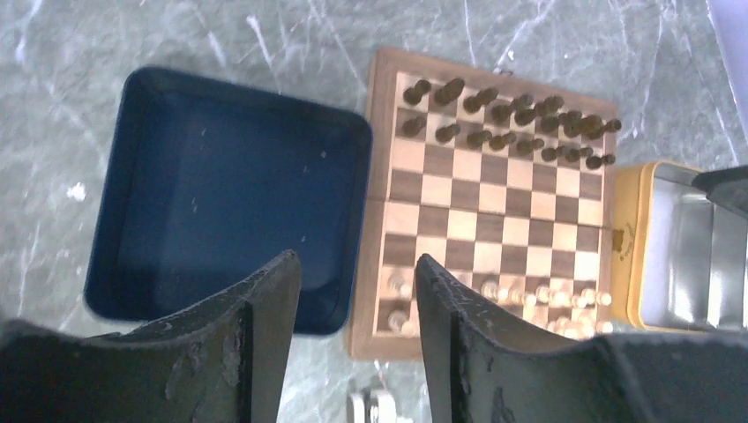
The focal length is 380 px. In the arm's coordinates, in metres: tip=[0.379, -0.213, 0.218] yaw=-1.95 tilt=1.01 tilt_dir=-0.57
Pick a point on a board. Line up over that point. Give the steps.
Board: pixel (502, 211)
Spot straight below the gripper: (300, 253)
Offset right in the image ≈ 0.195 m
Offset up in the image ≈ 0.042 m
Image right, in the arm's axes = (cos(yaw), sin(yaw)) = (cos(-1.95), sin(-1.95)) = (-0.370, -0.929)
Image up, in the arm's axes = (-sin(yaw), cos(yaw)) = (0.929, -0.370)
Move = offset right × image right + offset up × image up = 0.195 × (-0.370, -0.929) + 0.042 × (0.929, -0.370) = (-0.033, -0.197) m
Target = tip + move = (0.379, -0.213) + (-0.033, -0.197) = (0.346, -0.410) m
Distance to move = √((-0.033)² + (-0.197)²) = 0.200 m
Lined up before moving (within 0.02 m)? 0.200 ≥ 0.02, so no
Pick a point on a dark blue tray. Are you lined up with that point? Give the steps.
Dark blue tray: pixel (237, 174)
Spot straight below the gripper: (300, 253)
Offset right in the image ≈ -0.057 m
Offset up in the image ≈ 0.069 m
Image right, in the arm's axes = (cos(yaw), sin(yaw)) = (cos(-1.95), sin(-1.95)) = (-0.370, -0.929)
Image up, in the arm's axes = (-sin(yaw), cos(yaw)) = (0.929, -0.370)
Move = offset right × image right + offset up × image up = -0.057 × (-0.370, -0.929) + 0.069 × (0.929, -0.370) = (0.085, 0.027) m
Target = tip + move = (0.379, -0.213) + (0.085, 0.027) = (0.464, -0.186) m
Distance to move = √(0.085² + 0.027²) = 0.089 m
Lined up (within 0.02 m)? 0.089 ≥ 0.02, so no
